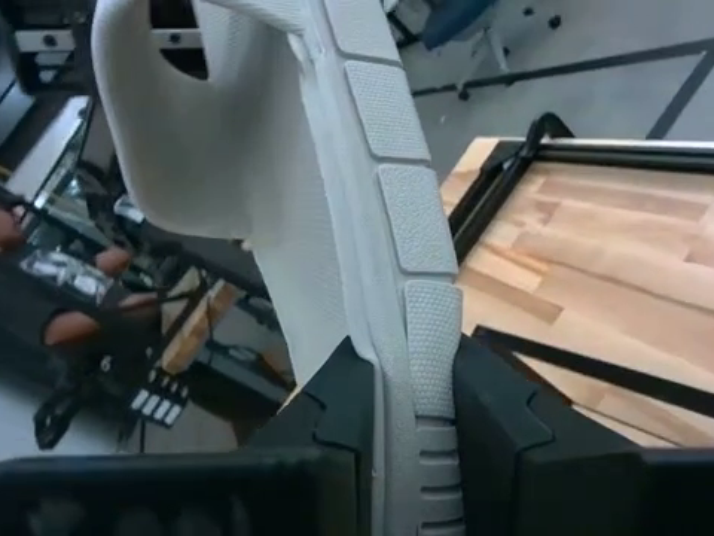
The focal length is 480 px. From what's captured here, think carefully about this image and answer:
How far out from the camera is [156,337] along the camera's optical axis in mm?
1809

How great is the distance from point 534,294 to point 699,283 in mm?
173

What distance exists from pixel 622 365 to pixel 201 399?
5.078 ft

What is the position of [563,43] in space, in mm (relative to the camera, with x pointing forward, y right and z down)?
(2497, 1088, -1181)

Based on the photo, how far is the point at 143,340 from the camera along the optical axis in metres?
1.817

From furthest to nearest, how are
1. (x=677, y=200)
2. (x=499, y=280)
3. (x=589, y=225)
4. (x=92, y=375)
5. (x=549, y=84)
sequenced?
1. (x=549, y=84)
2. (x=92, y=375)
3. (x=499, y=280)
4. (x=589, y=225)
5. (x=677, y=200)

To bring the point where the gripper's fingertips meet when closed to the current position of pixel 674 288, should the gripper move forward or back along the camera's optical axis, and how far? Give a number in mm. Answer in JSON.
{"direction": "forward", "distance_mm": 327}

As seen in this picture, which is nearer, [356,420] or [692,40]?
[356,420]

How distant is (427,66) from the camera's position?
12.335 ft

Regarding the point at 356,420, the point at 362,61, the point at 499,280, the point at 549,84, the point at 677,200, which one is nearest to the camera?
the point at 356,420

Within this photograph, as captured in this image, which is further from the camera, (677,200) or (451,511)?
(677,200)

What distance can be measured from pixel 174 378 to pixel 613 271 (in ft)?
5.047

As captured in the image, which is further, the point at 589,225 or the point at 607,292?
the point at 589,225

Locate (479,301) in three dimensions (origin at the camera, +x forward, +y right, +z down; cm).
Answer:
(62.8, 16.1, 4.3)

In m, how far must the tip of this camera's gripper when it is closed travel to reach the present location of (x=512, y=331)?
0.482

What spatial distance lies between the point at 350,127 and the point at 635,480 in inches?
3.16

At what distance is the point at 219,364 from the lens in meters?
1.686

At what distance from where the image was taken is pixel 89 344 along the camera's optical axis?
1765 millimetres

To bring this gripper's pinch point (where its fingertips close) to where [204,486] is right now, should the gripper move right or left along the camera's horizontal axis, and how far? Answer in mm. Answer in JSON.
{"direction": "left", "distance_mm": 24}

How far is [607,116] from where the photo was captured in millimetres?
1939

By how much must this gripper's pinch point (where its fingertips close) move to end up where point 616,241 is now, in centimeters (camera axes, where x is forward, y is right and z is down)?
(40.4, 26.8, -4.6)

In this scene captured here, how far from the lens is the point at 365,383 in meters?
0.078

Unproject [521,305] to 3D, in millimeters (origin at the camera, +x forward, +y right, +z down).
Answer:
(569, 195, 45)

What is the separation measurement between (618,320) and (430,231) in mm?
443

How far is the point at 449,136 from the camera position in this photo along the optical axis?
289.7cm

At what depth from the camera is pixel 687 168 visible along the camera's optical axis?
0.488m
